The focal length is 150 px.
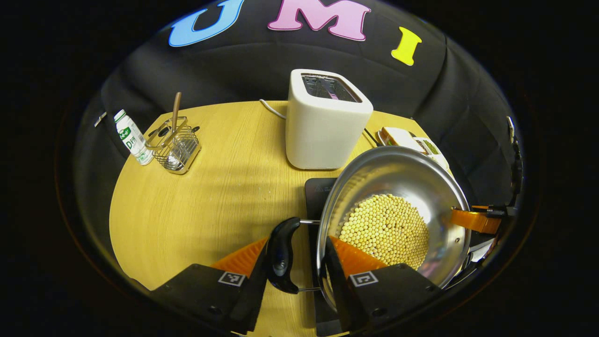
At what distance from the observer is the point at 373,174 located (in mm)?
186

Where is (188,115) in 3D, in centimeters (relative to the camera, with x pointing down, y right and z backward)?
(-24.2, -42.9, -40.7)

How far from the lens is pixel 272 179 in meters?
0.282

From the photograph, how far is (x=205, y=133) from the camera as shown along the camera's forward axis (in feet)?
1.144

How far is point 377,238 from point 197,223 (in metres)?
0.287

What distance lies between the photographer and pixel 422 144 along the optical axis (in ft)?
1.245

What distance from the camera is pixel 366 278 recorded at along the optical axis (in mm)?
58

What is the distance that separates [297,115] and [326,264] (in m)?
0.193

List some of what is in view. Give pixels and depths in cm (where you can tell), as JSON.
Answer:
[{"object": "wire caddy", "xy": [176, 147]}, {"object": "small bottle", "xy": [133, 138]}, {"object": "white toaster", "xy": [327, 122], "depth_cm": 18.9}, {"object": "black induction cooktop", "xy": [318, 192], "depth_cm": 21.5}, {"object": "steel pot", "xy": [397, 187], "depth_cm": 20.4}]

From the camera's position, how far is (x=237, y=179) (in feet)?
0.901

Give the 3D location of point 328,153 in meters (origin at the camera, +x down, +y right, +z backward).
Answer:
(-0.035, 0.044, -0.253)

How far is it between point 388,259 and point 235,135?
422 mm

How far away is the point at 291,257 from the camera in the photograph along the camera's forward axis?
0.104 metres

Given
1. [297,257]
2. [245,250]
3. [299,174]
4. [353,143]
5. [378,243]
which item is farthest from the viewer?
[299,174]

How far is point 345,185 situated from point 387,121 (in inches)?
17.74

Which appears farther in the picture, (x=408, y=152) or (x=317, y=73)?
(x=317, y=73)

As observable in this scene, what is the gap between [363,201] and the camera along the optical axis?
19.7 cm

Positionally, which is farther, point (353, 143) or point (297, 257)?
point (353, 143)
